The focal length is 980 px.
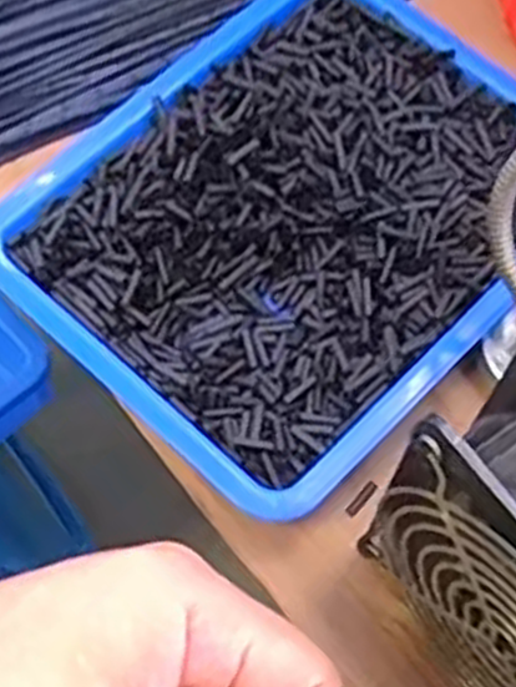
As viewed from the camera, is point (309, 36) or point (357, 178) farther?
point (309, 36)

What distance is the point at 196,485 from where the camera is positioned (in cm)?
37.1

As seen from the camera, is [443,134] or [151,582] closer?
[151,582]

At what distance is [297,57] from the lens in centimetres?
43.6

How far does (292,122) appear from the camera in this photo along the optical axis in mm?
419

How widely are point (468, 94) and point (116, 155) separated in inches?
5.91

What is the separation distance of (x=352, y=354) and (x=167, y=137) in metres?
0.122

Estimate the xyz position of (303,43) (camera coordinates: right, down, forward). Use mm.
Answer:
(20, -127, 444)

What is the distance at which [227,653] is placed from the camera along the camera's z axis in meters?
0.214

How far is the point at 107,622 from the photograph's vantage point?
0.206 m

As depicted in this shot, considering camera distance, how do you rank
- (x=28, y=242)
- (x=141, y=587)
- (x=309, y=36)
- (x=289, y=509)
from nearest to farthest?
(x=141, y=587)
(x=289, y=509)
(x=28, y=242)
(x=309, y=36)

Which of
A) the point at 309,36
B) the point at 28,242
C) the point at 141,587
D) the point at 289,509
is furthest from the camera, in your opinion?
the point at 309,36

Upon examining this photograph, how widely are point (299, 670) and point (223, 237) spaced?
21.8 cm

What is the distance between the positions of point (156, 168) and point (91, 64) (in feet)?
0.277

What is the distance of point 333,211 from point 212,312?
0.207ft

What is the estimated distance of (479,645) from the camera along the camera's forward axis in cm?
31.1

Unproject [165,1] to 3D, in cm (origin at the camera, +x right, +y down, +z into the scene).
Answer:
(-4.4, -15.8, 48.6)

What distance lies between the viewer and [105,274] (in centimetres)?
39.3

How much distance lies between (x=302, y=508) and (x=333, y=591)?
3.6 centimetres

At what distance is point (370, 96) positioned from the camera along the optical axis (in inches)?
16.66

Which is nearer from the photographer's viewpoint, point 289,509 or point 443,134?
point 289,509

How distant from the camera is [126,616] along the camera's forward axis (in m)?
0.208

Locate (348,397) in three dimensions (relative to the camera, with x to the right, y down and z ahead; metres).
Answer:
(0.034, 0.021, 0.368)
